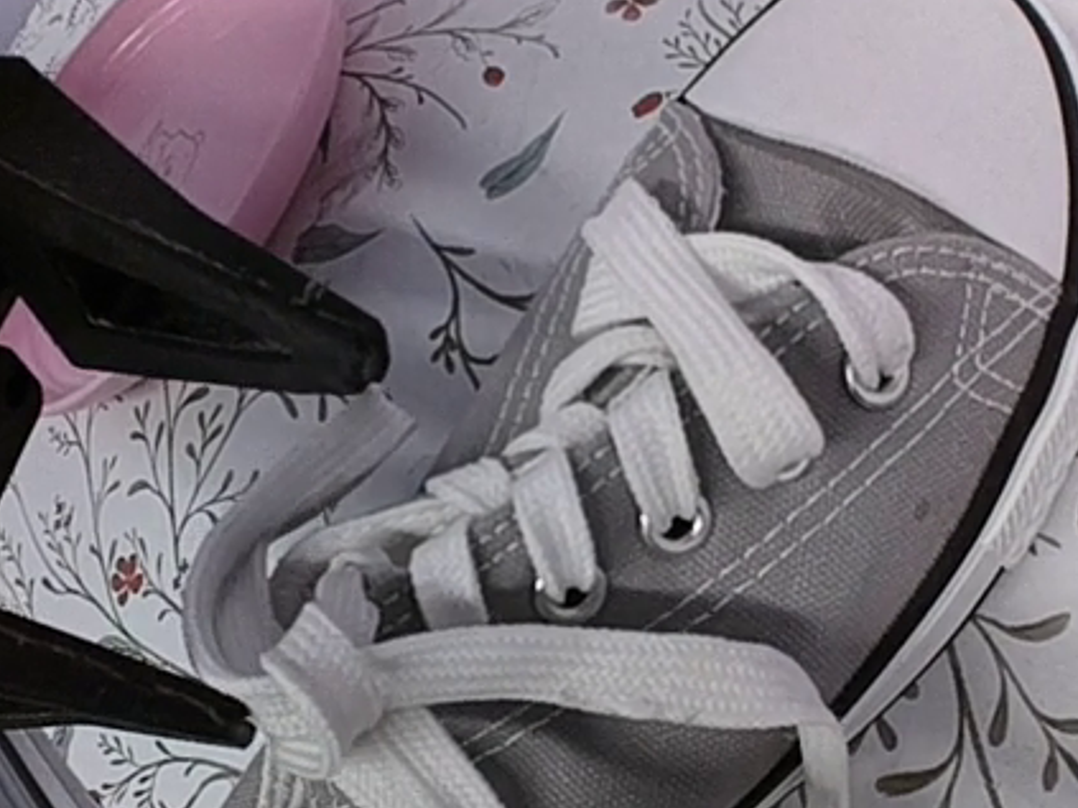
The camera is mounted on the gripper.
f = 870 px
1. For a person standing where the camera is and facing the same way, which hand, left or right, is farther from the knot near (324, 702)?
right
2. If the pink plate near (212, 70) is the target, which direction of camera turn would worsen the aim, left or right?
right
